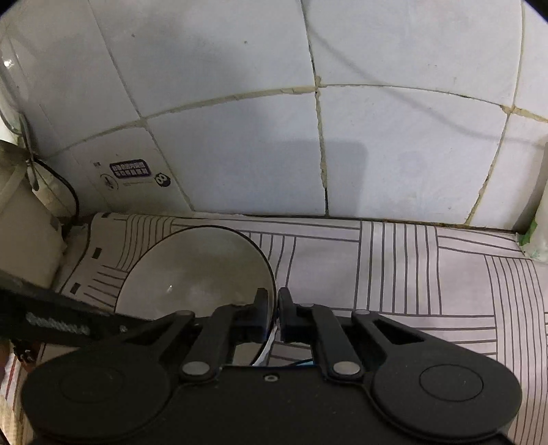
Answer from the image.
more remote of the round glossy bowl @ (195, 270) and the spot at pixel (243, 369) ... the round glossy bowl @ (195, 270)
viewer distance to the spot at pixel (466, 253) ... 0.171 m
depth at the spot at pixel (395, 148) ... 0.174 m
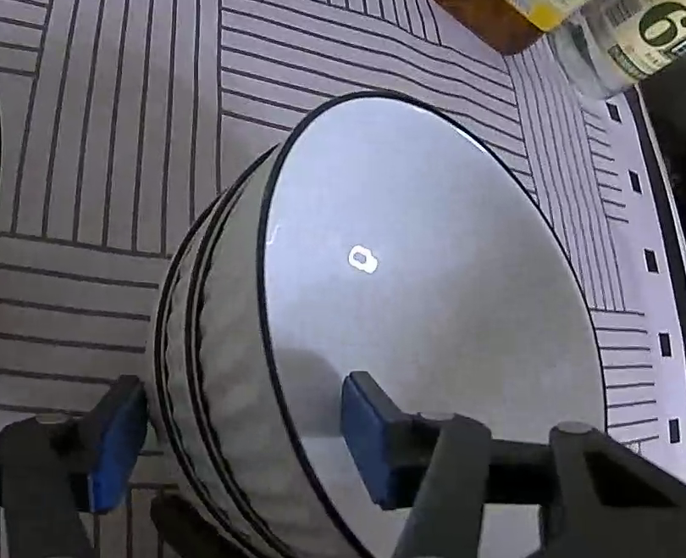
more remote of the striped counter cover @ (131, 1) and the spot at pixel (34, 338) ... the striped counter cover @ (131, 1)
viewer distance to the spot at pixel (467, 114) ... 0.321 m
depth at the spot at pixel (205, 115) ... 0.234 m
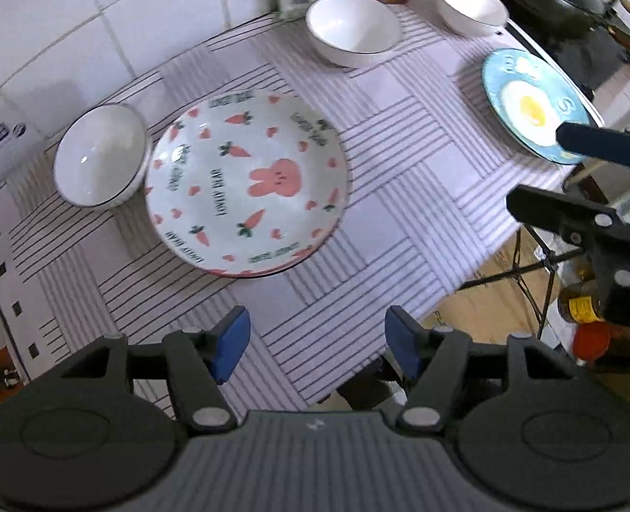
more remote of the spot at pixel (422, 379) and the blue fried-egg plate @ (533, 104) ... the blue fried-egg plate @ (533, 104)
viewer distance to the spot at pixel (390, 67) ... 0.426 m
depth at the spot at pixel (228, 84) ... 0.399 m
